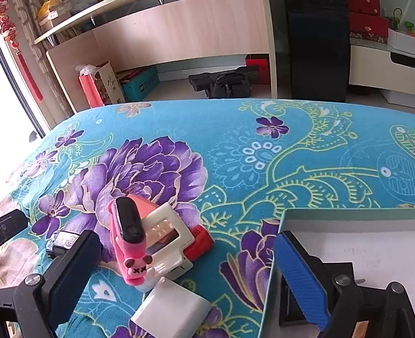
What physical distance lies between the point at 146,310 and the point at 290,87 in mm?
1365

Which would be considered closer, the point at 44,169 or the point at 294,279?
the point at 294,279

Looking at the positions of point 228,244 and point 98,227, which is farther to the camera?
point 98,227

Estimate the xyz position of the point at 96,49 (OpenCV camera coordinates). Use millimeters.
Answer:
(-788, -881, 1335)

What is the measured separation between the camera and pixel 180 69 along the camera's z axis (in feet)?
5.178

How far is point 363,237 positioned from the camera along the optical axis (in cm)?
15.9

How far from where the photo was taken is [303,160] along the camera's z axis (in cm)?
23.6

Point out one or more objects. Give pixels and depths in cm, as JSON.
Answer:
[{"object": "white tray", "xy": [370, 237], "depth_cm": 15.7}, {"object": "pink toy", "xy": [128, 248], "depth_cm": 13.3}, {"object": "flowered blanket", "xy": [314, 160], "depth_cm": 23.3}]

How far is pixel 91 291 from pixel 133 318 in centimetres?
6.6

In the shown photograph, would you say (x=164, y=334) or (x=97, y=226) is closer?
(x=164, y=334)

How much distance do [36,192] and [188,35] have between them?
1.291 m

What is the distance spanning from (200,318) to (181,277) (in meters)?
0.044

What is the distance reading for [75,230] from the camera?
8.65 inches

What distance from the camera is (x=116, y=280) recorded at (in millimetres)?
171

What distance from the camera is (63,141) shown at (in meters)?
0.375

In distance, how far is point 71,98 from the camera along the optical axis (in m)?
1.204

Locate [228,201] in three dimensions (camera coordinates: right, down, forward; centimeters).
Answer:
(2.1, 3.1, 21.9)

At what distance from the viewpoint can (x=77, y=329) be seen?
134 millimetres
